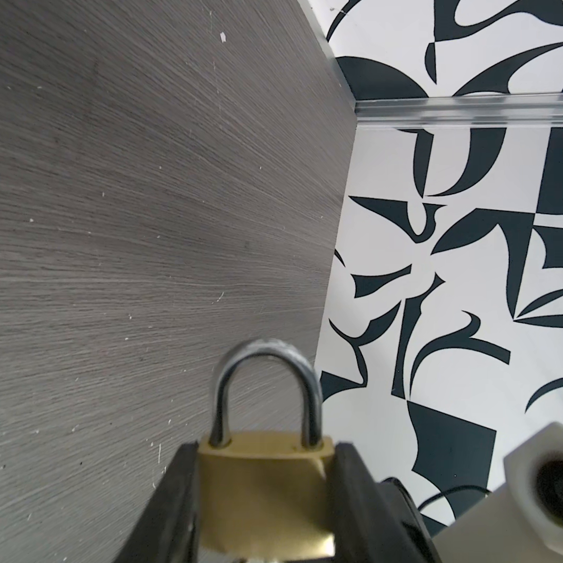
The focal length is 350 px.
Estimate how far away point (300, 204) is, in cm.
48.1
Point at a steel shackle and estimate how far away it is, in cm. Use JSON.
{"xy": [273, 348], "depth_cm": 8.6}
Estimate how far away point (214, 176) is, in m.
0.312
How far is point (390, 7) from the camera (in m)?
0.441
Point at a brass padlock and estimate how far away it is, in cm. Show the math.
Location: (283, 534)
Endpoints: (198, 450), (333, 449)
Size in pixels = √((333 - 198)² + (450 - 449)²) = 135 px
Actual size ≈ 3.3 cm
Distance from the camera = focal length × actual size / size in pixels = 350 × 3.3 / 135 = 8.6 cm
